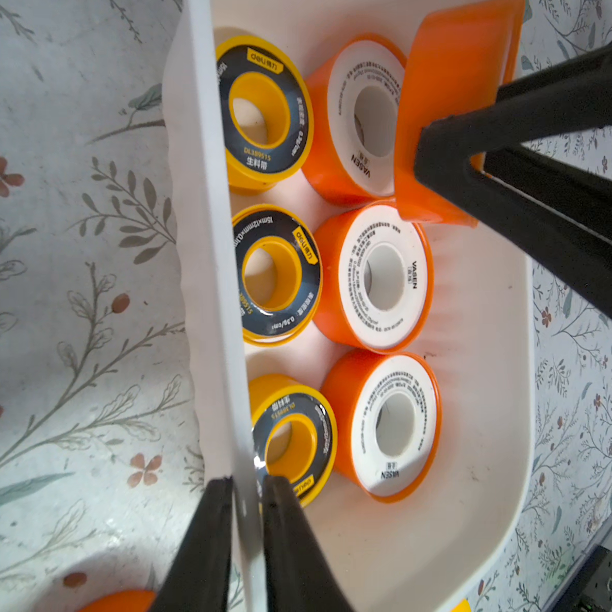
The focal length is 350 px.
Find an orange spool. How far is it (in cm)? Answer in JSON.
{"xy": [382, 391], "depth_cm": 16.2}
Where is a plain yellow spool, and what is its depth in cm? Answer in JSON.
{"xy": [259, 73], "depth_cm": 13.1}
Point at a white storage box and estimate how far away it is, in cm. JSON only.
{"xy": [410, 552], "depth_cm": 15.3}
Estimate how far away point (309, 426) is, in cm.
14.7
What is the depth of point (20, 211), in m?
0.116
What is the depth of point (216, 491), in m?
0.085
